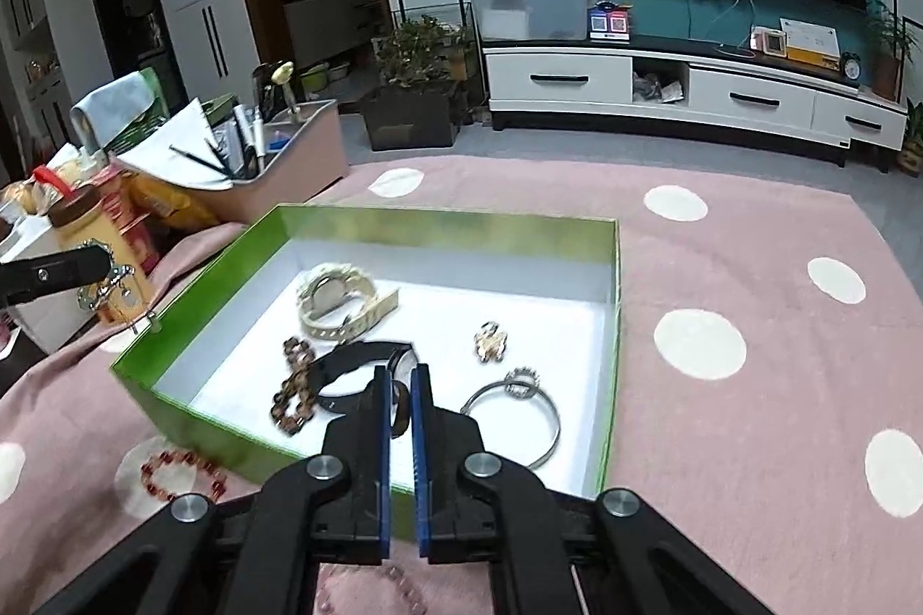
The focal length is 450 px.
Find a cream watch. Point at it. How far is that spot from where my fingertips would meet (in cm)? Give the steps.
Where the fingertips would meet: at (407, 387), depth ≈ 12.9 cm
Cream watch: at (327, 286), depth ≈ 33.8 cm
Ahead = object depth - fingertip depth = 33.8 - 12.9 = 20.9 cm
Right of the fingertips ≈ -5.9 cm
Down from the fingertips ≈ -2.0 cm
Distance = sqrt(ahead^2 + right^2 + down^2) = sqrt(20.9^2 + (-5.9)^2 + (-2.0)^2) = 21.8 cm
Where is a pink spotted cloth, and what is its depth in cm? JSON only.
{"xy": [750, 466], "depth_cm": 17.6}
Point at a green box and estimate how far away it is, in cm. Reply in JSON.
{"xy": [556, 263], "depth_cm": 30.2}
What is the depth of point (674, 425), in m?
0.215
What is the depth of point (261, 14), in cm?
228.7
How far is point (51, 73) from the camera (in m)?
2.563
